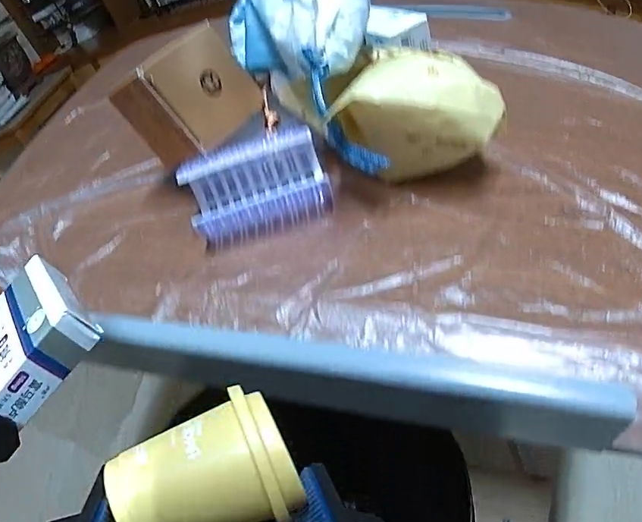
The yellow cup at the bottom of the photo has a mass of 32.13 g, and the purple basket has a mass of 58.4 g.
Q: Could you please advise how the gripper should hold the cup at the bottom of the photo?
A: Grip it gently around its sides so that it isn't crushed or dropped.
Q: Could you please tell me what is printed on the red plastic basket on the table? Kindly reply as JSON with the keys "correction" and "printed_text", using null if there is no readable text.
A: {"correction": "The plastic basket on the table is purple, not red.", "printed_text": null}
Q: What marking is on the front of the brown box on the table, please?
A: A dark, round logo
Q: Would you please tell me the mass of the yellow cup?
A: 32.13 g
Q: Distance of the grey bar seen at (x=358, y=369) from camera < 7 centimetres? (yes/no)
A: no
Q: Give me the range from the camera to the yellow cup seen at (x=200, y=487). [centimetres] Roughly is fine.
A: around 9 centimetres
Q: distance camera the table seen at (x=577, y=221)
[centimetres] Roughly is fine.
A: around 20 centimetres
